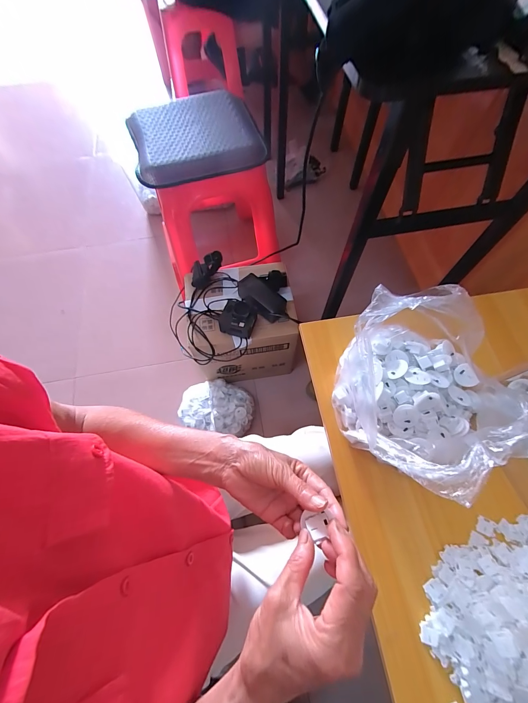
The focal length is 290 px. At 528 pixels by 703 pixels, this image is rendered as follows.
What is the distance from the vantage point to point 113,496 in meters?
0.234

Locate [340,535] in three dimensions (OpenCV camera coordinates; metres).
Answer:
(0.058, 0.138, 0.212)

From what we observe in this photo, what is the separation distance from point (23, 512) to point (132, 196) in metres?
1.525

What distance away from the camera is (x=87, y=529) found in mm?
213

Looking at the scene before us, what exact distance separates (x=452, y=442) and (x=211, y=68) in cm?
216.4

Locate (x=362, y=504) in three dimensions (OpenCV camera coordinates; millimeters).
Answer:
(141, 220, 406)

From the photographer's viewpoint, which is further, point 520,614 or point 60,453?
point 520,614

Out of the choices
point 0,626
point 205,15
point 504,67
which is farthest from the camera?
point 205,15

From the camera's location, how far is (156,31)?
1556 mm

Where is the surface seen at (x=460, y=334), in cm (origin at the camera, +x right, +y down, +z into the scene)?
(25.2, -2.2, 36.8)

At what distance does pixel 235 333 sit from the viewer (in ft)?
2.336

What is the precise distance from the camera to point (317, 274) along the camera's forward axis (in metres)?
2.040

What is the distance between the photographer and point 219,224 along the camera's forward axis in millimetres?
1381

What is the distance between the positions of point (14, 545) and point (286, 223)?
1485mm

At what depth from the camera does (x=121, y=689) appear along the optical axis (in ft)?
0.625

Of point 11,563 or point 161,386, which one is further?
point 161,386

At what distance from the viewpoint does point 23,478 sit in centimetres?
18.8

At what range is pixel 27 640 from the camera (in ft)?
0.496

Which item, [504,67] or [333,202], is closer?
[504,67]

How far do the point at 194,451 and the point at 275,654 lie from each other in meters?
0.176

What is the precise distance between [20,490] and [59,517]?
34mm

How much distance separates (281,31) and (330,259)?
107.3 cm

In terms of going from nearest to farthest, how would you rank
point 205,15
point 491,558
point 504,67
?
point 491,558, point 504,67, point 205,15
